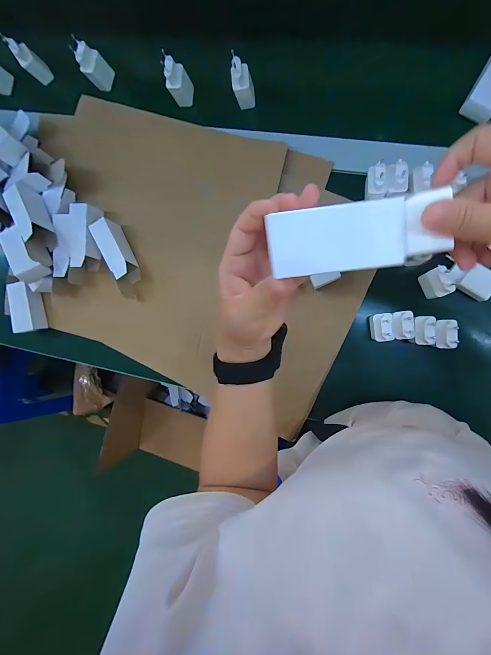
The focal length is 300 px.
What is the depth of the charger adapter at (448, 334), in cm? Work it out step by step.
Edges: (447, 319), (447, 349)
Real span: about 4.1 cm
Span in pixels = 349 - 319 = 30 px
Distance from the camera = focal length * real span / span in pixels = 300 * 4.1 / 30 = 41.0 cm
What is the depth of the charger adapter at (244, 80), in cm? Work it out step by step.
Edges: (232, 50), (247, 109)
Real span: about 9.8 cm
Span in pixels = sqrt((247 - 232)^2 + (109 - 50)^2) = 61 px
Distance from the camera = focal length * real span / span in pixels = 300 * 9.8 / 61 = 48.2 cm
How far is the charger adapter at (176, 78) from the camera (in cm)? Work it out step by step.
Edges: (161, 51), (191, 106)
Real span: about 10.5 cm
Span in pixels = sqrt((191 - 161)^2 + (106 - 51)^2) = 63 px
Distance from the camera = focal length * real span / span in pixels = 300 * 10.5 / 63 = 50.0 cm
